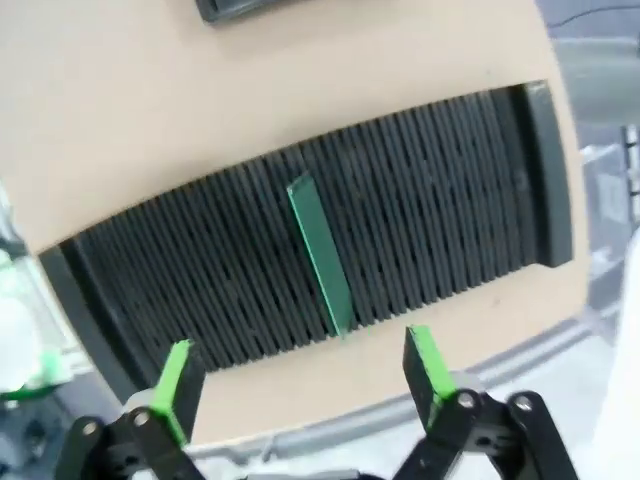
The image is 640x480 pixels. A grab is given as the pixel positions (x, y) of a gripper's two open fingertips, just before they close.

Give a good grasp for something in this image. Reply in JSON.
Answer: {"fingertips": [[303, 270], [344, 257]]}

